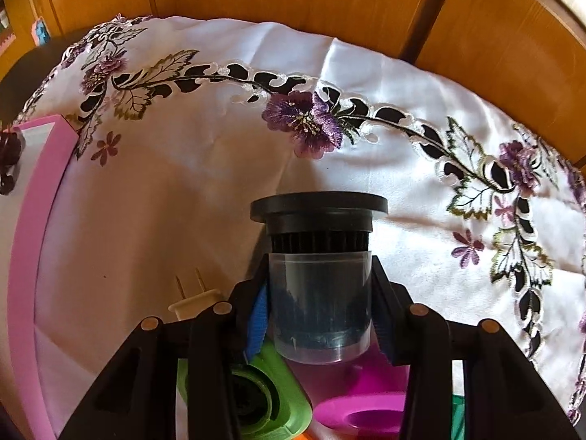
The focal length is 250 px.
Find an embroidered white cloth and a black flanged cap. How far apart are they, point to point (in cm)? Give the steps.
Embroidered white cloth: at (195, 120), depth ≈ 15.2 cm
Black flanged cap: at (304, 211), depth ≈ 8.8 cm
Gap in the image plane ≈ 9.8 cm
Depth gap = 15.2 - 8.8 = 6.4 cm
Straight-line distance = √(gap in the image plane² + depth gap²) = √(9.8² + 6.4²) = 11.7 cm
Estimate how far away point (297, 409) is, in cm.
7.0
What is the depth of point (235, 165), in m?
0.142
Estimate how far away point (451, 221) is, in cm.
15.3
